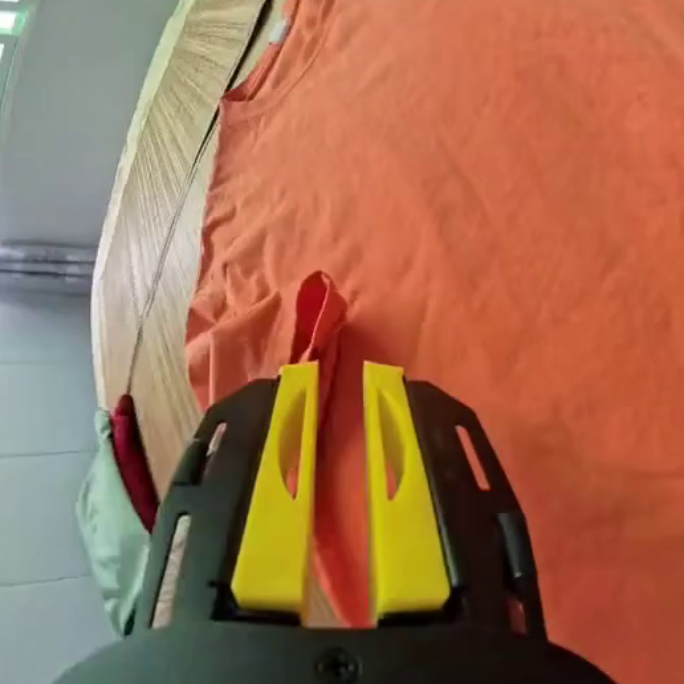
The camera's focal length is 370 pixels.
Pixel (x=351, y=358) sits 24.7 cm from the camera.
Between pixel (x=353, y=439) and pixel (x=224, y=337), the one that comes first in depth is pixel (x=353, y=439).
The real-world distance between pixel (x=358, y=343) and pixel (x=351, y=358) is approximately 1.1 cm.
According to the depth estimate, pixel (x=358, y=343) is 24.7 cm from the camera.
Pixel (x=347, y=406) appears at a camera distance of 24.1 cm.
